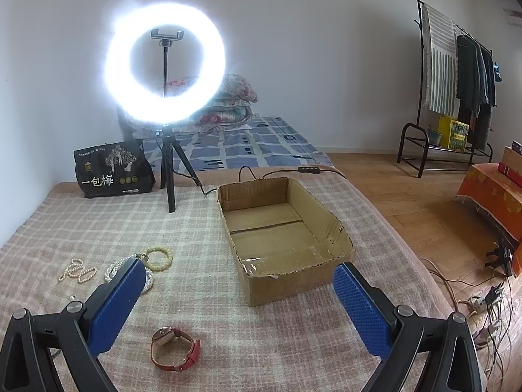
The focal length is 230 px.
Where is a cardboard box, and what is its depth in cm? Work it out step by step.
Position in the image: (287, 242)
Edge pixels: (231, 248), (335, 216)
Size in the image = sqrt((335 - 231)^2 + (248 - 216)^2) = 109 px
Real size ≈ 18.7 cm
Depth = focal length * real size / size in the image = 230 * 18.7 / 109 = 39.5 cm
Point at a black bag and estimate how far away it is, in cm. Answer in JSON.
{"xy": [109, 169], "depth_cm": 55.7}
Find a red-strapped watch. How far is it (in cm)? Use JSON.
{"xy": [166, 334], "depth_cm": 22.9}
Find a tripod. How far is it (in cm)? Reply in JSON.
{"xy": [171, 144], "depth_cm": 51.5}
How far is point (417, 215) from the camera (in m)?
0.95
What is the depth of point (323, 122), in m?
1.70
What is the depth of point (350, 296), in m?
0.08
